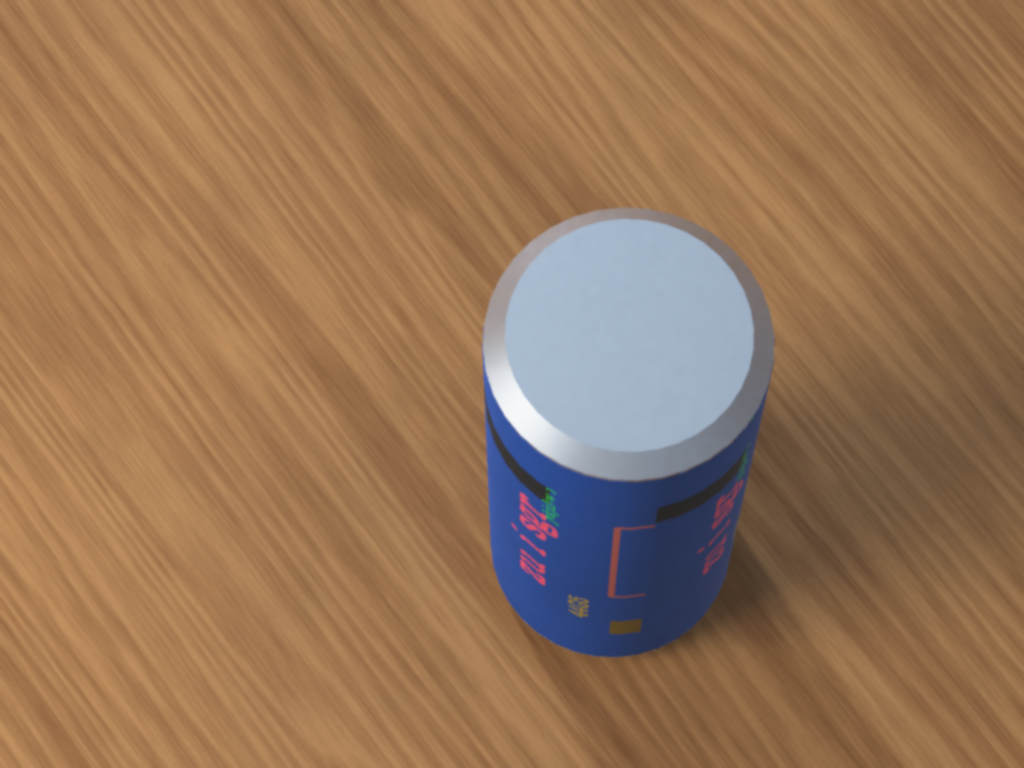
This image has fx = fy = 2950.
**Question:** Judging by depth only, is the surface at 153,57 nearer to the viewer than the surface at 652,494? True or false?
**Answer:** false

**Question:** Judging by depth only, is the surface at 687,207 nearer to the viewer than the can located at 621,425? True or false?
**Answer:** false

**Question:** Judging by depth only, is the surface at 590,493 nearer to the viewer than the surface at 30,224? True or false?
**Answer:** true

